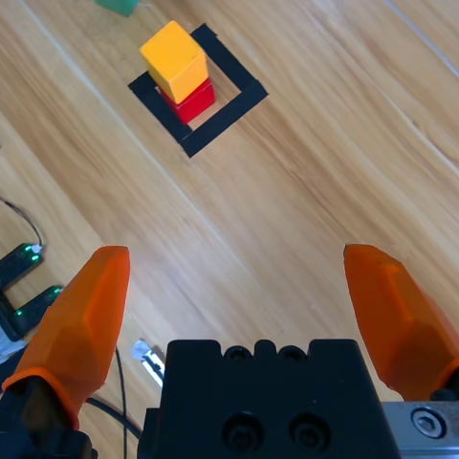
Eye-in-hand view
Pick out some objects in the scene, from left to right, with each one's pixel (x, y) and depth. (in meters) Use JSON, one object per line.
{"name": "yellow block", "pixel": [174, 59], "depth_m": 0.299}
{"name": "red block", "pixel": [203, 98], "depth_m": 0.352}

